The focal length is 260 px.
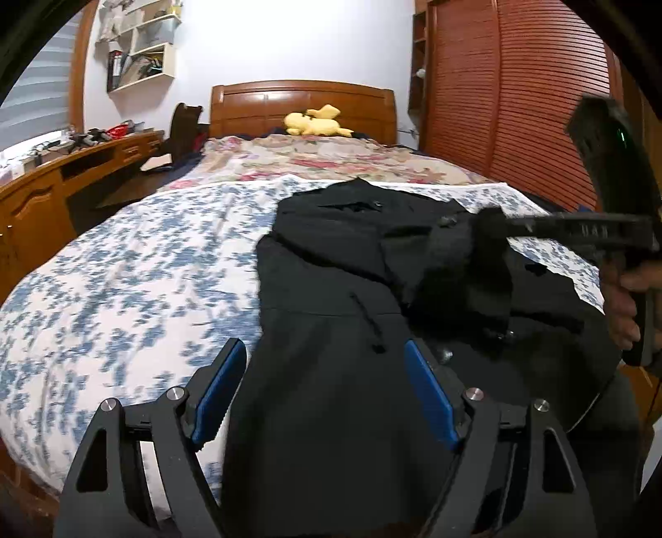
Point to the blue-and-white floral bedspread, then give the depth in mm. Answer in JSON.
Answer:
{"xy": [124, 269], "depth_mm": 299}

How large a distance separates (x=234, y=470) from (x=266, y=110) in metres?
1.964

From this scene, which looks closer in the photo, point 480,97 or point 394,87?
point 480,97

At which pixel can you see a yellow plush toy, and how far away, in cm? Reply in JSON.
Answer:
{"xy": [316, 121], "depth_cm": 148.8}

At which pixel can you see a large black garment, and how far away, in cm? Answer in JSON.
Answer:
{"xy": [331, 265], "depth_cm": 31.4}

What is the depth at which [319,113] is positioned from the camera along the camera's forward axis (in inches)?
59.28

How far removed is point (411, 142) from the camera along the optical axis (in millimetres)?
1885

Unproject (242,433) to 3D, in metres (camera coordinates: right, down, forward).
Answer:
(-0.049, 0.093, 0.129)

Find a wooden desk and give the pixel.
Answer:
(49, 181)

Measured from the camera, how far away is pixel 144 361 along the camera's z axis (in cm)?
17.0

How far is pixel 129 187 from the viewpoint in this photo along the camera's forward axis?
1043 millimetres

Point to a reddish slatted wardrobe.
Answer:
[517, 91]

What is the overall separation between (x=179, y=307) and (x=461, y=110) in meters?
1.627

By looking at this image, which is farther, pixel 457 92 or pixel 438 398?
pixel 457 92

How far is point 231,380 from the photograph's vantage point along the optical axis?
0.092 metres

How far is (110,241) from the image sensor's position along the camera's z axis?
384 mm

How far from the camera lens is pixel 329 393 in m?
0.162

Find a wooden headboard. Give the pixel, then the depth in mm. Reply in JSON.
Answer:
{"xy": [302, 104], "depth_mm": 1539}

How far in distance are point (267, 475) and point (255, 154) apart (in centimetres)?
134.9

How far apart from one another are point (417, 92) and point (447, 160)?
2.577 feet

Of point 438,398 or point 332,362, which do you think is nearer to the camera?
point 438,398

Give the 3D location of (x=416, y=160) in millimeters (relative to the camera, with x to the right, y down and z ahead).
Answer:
(453, -583, 1106)

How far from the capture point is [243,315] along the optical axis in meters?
0.238
